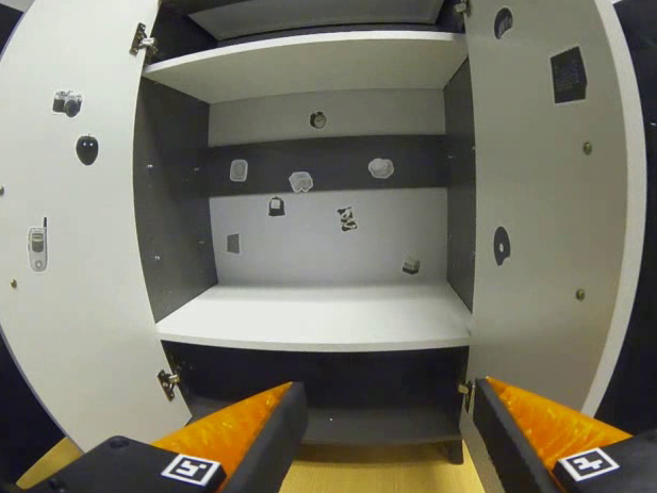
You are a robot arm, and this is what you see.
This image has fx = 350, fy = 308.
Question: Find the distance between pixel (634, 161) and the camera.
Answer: 10.8 centimetres

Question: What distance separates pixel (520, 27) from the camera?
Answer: 18.7 centimetres

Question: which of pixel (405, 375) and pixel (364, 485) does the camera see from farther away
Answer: pixel (405, 375)

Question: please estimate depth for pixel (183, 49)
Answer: 51.8 centimetres

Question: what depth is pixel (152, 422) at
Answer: 40.3 centimetres

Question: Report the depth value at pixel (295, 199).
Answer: 67.0 centimetres

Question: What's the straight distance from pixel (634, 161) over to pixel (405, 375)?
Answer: 60.2 centimetres

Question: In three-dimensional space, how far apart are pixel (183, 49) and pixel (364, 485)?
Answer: 95.1 centimetres

